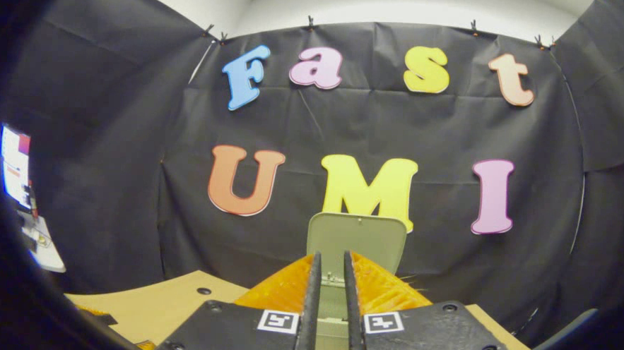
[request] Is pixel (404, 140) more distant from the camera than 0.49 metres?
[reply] Yes
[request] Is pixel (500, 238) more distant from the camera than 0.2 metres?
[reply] Yes
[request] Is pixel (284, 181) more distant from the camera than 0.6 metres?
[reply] Yes
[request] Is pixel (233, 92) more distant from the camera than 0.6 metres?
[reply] Yes
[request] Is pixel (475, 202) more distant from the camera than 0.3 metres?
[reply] Yes
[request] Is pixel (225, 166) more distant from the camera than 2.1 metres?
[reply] No
